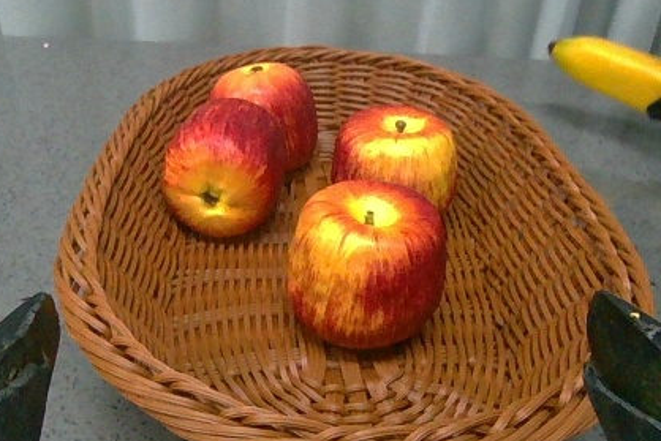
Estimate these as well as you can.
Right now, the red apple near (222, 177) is 221 millimetres from the gripper tips.
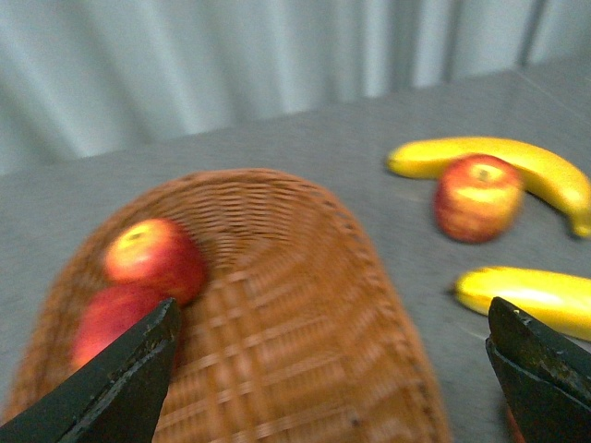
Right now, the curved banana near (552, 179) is 331 millimetres from the gripper tips.
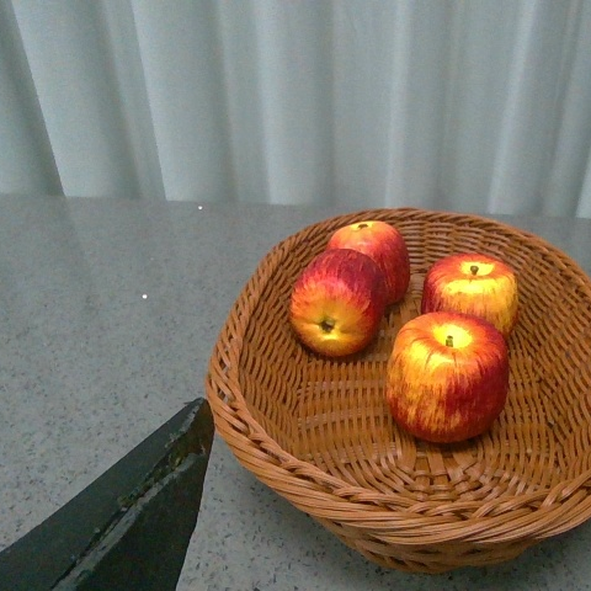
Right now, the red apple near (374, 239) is 282 millimetres from the gripper tips.
